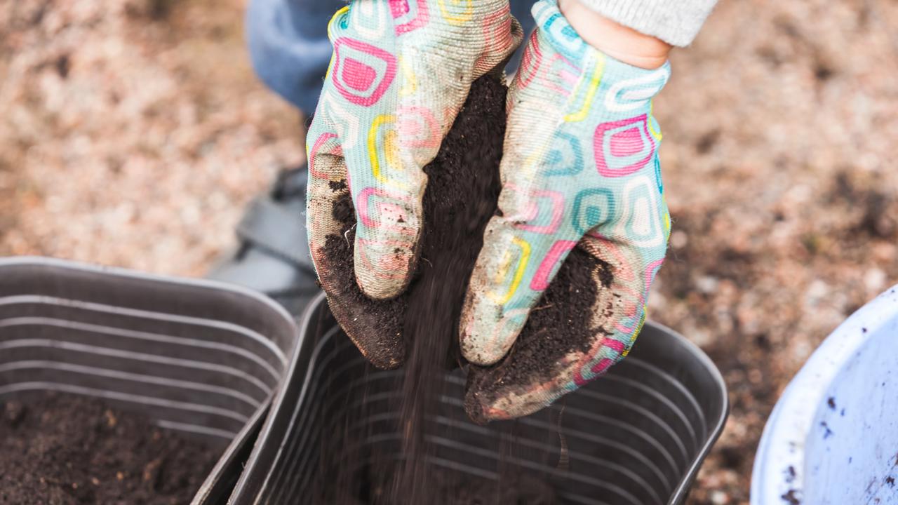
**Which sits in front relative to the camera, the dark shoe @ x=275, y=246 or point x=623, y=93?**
point x=623, y=93

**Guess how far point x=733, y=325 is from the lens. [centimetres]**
Somewhere near 93.1 cm.

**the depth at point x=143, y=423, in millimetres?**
Approximately 765 mm.

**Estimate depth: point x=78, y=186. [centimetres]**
Somewhere near 108.7 cm.

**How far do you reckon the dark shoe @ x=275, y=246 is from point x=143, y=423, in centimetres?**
Approximately 18.9 cm.

